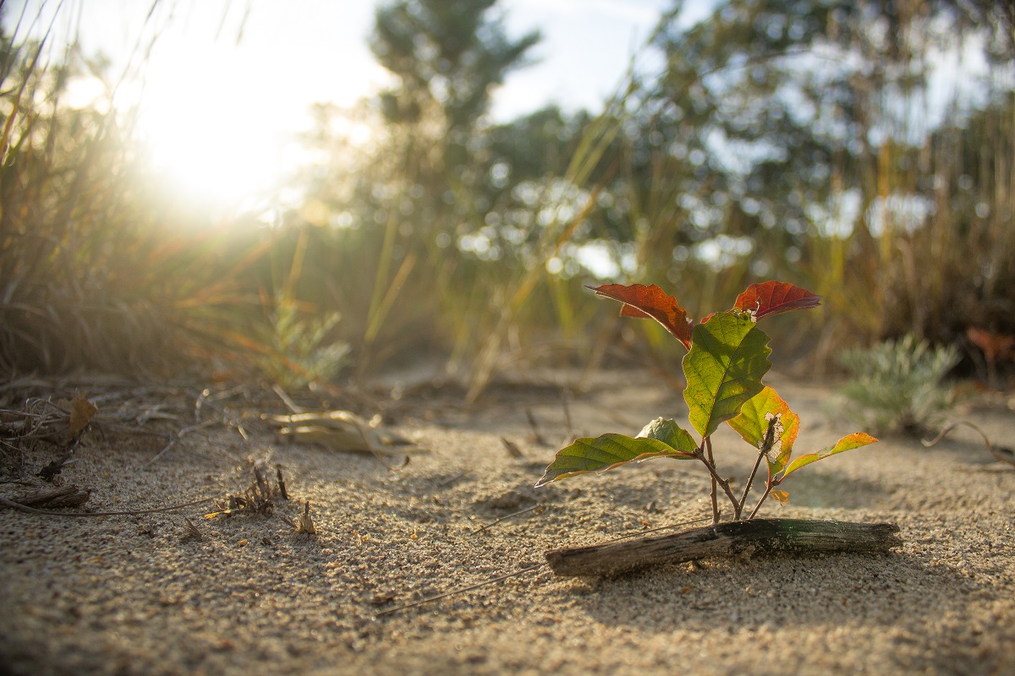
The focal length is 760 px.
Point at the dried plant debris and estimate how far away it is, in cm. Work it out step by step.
Location: (339, 433)
Opposite edges: (262, 417), (418, 449)
Size in the image = √((418 − 262)² + (449 − 417)²) = 159 px
Physical size ≈ 9.9 cm
Distance from the camera = focal length × physical size ÷ size in the image = 760 × 9.9 ÷ 159 = 47.3 cm
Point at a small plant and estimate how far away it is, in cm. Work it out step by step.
Location: (712, 395)
Opposite edges: (539, 486), (819, 303)
Size in the image = √((819 − 539)² + (486 − 303)²) = 334 px
Physical size ≈ 13.1 cm
Distance from the camera = focal length × physical size ÷ size in the image = 760 × 13.1 ÷ 334 = 29.8 cm
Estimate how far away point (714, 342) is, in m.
0.298
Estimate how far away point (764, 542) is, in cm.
30.9
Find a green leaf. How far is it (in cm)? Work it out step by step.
Location: (607, 454)
Opposite edges: (536, 482), (692, 440)
Size in the image = √((692 − 536)² + (482 − 440)²) = 162 px
Physical size ≈ 6.2 cm
Distance from the camera = focal length × physical size ÷ size in the image = 760 × 6.2 ÷ 162 = 29.1 cm
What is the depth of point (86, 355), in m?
0.480
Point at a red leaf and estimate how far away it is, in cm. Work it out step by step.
Location: (650, 308)
Opposite edges: (589, 287), (690, 328)
Size in the image = √((690 − 589)² + (328 − 287)²) = 109 px
Physical size ≈ 4.3 cm
Distance from the camera = focal length × physical size ÷ size in the image = 760 × 4.3 ÷ 109 = 30.0 cm
